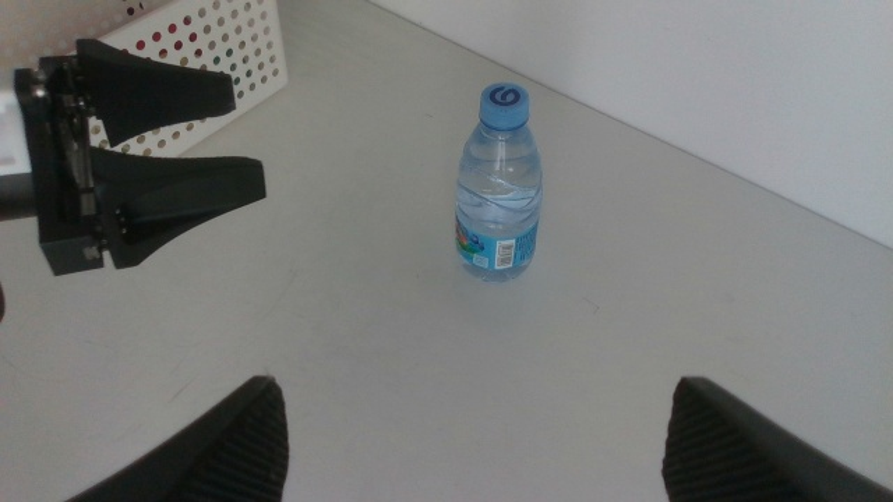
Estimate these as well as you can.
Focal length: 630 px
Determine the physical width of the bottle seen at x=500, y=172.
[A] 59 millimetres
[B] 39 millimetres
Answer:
[A]
